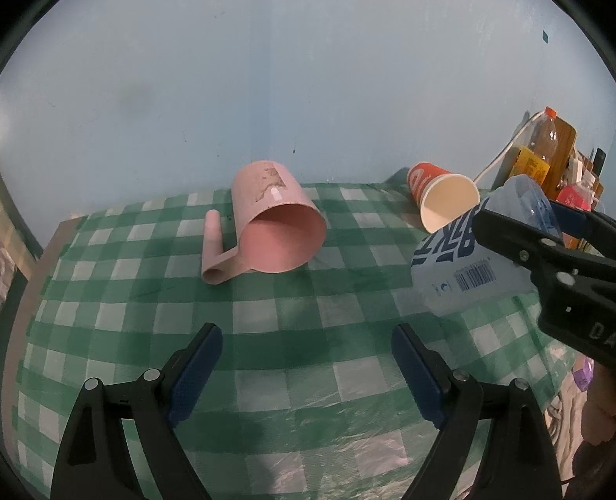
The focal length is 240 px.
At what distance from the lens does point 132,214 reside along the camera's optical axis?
0.258 meters

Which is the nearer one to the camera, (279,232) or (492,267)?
(492,267)

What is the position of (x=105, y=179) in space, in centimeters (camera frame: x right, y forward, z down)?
(-29.0, 24.2, -10.6)

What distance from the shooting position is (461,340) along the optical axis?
0.576 feet

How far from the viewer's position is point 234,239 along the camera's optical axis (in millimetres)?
241

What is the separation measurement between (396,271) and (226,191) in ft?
0.769

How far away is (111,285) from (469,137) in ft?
1.866

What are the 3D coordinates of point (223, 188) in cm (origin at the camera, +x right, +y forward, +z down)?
(-11.6, 31.0, -8.6)

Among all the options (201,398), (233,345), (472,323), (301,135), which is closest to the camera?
(201,398)

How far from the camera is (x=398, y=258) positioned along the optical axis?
243 millimetres

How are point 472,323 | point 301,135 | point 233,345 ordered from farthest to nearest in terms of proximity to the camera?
point 301,135, point 472,323, point 233,345

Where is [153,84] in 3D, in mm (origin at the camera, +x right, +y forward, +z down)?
(-180, 187, -197)

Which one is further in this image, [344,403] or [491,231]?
[344,403]

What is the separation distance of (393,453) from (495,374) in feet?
0.406

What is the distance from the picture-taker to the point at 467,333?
181 millimetres

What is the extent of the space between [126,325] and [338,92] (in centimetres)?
34.1

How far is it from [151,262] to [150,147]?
15.8 cm

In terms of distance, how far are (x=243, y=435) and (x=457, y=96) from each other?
0.488m

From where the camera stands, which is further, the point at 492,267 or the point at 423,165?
the point at 423,165

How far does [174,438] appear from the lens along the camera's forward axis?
0.040 m

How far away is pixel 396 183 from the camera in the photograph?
376 millimetres

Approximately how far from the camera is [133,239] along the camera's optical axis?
226mm

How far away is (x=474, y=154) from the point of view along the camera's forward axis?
358mm
